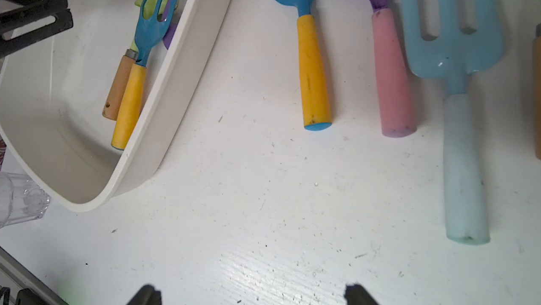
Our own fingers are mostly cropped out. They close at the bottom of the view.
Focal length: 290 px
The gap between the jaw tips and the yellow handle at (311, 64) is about 21.1 cm.
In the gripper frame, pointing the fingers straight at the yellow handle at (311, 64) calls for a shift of 5.8 cm to the right and 2.5 cm up.
